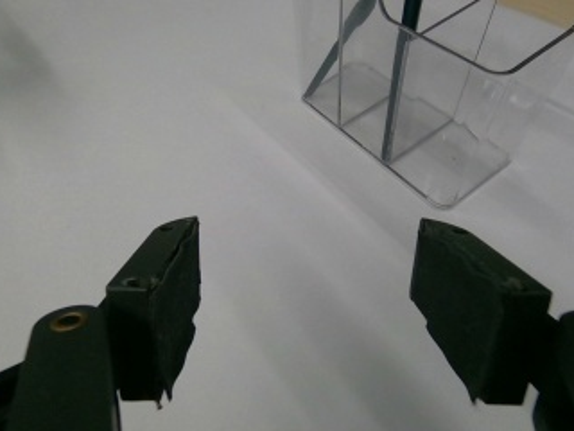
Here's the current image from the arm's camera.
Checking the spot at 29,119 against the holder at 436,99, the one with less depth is the holder at 436,99.
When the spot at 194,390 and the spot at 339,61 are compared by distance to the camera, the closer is the spot at 194,390.
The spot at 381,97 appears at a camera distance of 20 centimeters.
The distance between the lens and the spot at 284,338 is 18 centimeters.
